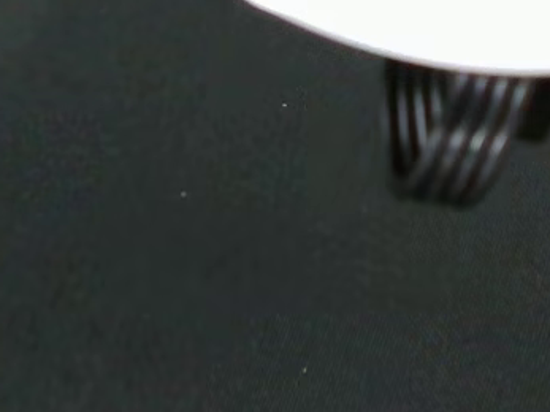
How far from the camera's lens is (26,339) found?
197mm

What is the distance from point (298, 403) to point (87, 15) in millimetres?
99

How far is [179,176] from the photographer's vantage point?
0.665 ft

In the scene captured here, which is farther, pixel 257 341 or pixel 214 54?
pixel 214 54

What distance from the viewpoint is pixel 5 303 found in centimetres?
20.1

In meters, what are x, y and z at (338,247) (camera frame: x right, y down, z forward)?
(0.013, 0.008, 0.191)

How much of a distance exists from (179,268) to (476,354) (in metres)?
0.061

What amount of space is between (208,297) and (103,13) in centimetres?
7.1

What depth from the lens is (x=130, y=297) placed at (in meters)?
0.196

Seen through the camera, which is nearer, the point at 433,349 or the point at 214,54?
the point at 433,349

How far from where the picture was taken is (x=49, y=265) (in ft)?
0.661

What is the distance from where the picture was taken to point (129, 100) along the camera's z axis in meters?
0.210

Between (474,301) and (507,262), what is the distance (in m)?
0.010

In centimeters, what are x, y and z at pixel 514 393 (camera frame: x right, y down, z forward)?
(4.4, 3.4, 17.7)

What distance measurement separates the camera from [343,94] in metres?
0.202

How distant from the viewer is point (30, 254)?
20.3 centimetres

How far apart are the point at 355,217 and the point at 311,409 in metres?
0.038

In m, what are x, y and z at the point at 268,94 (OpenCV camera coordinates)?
(-0.001, -0.024, 0.205)

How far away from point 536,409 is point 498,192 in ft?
0.138

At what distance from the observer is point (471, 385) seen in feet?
0.585
